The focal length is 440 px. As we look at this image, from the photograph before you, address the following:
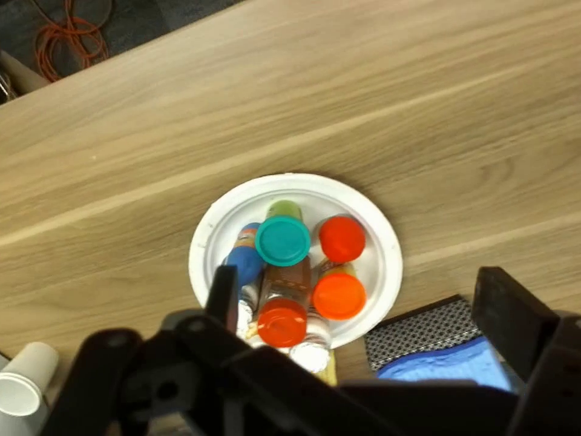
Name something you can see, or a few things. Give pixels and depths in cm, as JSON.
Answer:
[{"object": "orange-lidded tub", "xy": [339, 297], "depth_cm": 43.0}]

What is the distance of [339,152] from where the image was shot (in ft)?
1.387

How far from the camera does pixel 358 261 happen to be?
1.544 ft

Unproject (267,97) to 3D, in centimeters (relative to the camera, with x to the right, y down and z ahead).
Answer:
(-2.1, -10.9, 40.3)

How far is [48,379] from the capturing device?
523 millimetres

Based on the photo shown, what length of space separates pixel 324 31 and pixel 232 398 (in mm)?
348

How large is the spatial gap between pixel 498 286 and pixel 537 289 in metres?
0.393

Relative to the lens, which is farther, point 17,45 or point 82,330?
point 17,45

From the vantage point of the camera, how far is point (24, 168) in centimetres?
44.1

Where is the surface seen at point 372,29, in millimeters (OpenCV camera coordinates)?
(68, -157, 376)

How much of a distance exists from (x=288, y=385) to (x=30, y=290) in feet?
1.706

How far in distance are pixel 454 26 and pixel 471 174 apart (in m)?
0.134

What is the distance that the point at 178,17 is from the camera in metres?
1.390

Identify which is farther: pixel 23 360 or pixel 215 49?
pixel 23 360

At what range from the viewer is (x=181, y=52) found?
38.8cm

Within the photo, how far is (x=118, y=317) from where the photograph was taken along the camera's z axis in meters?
0.519

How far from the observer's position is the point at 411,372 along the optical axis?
439 millimetres

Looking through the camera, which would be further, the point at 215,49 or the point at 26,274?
the point at 26,274
